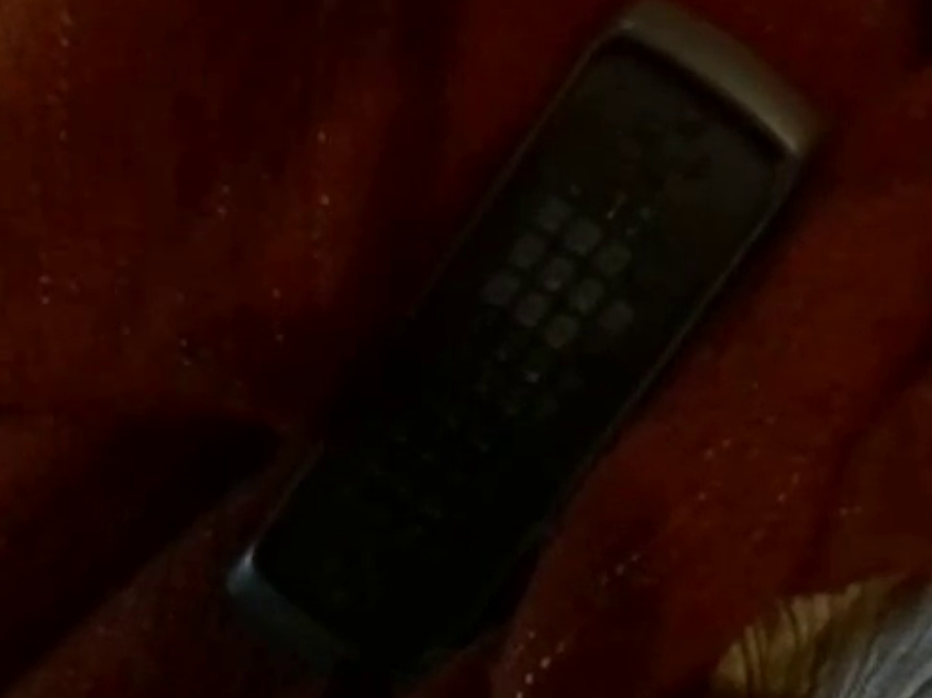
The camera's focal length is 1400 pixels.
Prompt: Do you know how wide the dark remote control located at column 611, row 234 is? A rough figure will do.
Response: 5 cm or so.

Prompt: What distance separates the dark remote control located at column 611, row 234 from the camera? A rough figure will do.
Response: It's about 28 cm away.

